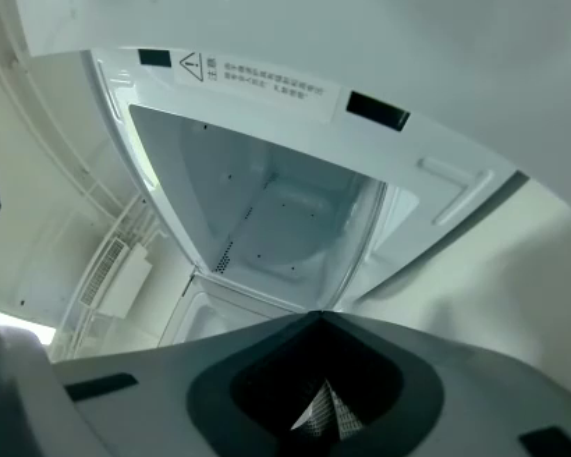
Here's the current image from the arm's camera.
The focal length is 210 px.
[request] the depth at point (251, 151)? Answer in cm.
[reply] 36.2 centimetres
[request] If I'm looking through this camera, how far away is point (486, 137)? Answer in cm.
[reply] 5.1 centimetres
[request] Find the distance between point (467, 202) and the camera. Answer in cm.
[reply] 7.6 centimetres
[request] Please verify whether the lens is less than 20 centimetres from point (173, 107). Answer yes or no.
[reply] Yes
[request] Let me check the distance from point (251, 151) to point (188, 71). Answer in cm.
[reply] 29.4 centimetres
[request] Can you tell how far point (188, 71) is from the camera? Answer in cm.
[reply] 7.6 centimetres
